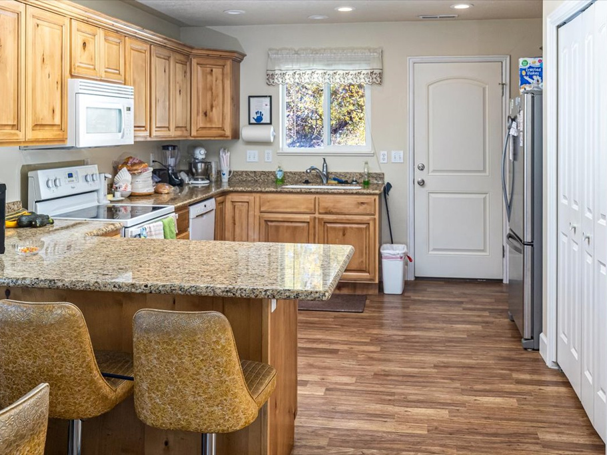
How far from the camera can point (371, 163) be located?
618cm

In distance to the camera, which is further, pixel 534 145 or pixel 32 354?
pixel 534 145

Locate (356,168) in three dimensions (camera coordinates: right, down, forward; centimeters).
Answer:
(49, -54, 620)

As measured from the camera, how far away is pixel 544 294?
3909mm

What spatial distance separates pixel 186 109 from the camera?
580 centimetres

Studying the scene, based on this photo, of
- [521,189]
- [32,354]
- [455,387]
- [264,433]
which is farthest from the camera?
[521,189]

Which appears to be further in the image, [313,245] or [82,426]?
[313,245]

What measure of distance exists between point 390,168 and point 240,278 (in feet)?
13.6

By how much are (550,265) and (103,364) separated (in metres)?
2.56

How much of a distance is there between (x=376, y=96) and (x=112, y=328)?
4.26 metres

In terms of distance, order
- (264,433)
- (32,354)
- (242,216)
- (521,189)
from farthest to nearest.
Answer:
(242,216)
(521,189)
(264,433)
(32,354)

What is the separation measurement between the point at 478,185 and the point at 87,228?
144 inches

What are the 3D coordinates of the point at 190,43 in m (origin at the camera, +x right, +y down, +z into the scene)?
(-1.06, -1.72, 6.36)

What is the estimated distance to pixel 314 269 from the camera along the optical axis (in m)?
2.34

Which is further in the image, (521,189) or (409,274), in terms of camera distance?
(409,274)

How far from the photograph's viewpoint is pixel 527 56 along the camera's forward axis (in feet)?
19.2

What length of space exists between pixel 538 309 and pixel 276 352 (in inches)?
90.0

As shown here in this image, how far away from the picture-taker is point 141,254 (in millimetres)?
2674

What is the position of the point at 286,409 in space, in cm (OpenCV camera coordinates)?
(-7, 71, 265)

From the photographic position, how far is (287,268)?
237 cm

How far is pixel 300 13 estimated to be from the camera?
18.4ft

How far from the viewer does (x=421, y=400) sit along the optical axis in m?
3.31

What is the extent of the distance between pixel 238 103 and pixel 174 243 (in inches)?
141
